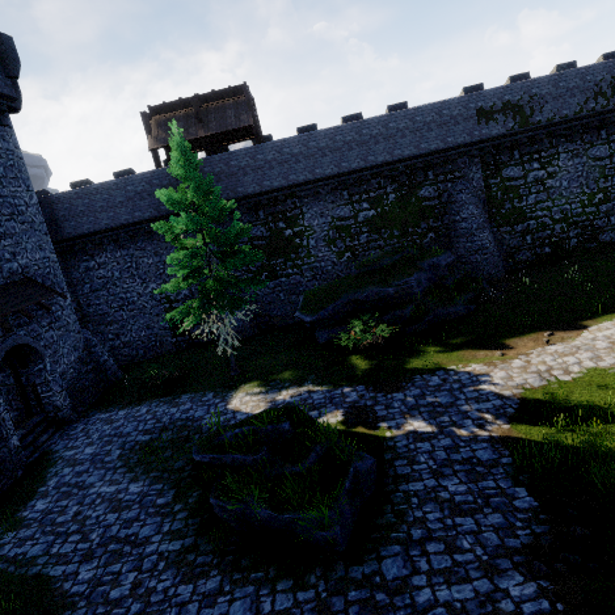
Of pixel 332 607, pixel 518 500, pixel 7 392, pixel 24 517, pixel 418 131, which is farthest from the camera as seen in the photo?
pixel 418 131

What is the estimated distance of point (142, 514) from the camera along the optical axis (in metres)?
11.4

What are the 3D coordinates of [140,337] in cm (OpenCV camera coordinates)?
(-1017, 174, 2576)

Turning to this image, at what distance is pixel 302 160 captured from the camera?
22697 millimetres

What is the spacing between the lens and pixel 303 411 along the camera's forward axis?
10.9 m

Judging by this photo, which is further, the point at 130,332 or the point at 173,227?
the point at 130,332

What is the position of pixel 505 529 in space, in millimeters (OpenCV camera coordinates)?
(3592, 3976, 8143)

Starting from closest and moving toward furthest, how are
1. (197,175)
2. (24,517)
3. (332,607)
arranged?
(332,607) → (24,517) → (197,175)

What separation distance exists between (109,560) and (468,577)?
774cm

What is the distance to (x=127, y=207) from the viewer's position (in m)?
23.2

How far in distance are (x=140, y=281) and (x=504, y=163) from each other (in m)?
22.3

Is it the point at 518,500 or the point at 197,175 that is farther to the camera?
the point at 197,175

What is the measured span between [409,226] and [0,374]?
70.2 ft

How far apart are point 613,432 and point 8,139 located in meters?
24.1

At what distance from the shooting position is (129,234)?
23.7 metres

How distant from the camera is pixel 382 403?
536 inches

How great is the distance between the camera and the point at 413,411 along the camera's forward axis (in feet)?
42.2

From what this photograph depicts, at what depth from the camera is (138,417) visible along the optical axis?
1691 cm

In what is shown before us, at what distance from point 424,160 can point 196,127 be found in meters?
13.0

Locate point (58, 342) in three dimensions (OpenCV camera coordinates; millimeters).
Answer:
(-11227, 1524, 18993)

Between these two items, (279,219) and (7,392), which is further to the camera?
(279,219)

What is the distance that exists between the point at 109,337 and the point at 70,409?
7646 millimetres

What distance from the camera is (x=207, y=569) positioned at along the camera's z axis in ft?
29.8
